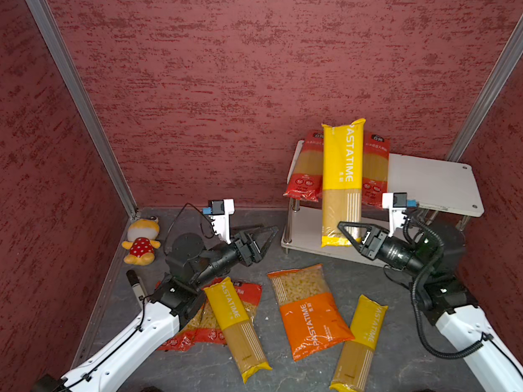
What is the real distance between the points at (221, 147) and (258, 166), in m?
0.150
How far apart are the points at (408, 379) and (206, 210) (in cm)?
71.3
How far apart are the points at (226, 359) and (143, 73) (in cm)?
84.1
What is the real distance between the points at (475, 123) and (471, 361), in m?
0.809
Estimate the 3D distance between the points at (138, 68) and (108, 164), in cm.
36.9
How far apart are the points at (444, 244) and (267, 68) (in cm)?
65.5
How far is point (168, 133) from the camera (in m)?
1.001
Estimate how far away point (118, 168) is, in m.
1.110
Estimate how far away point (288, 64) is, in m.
0.830
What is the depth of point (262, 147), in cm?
103.5
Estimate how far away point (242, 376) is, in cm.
79.6
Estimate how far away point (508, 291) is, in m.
0.835
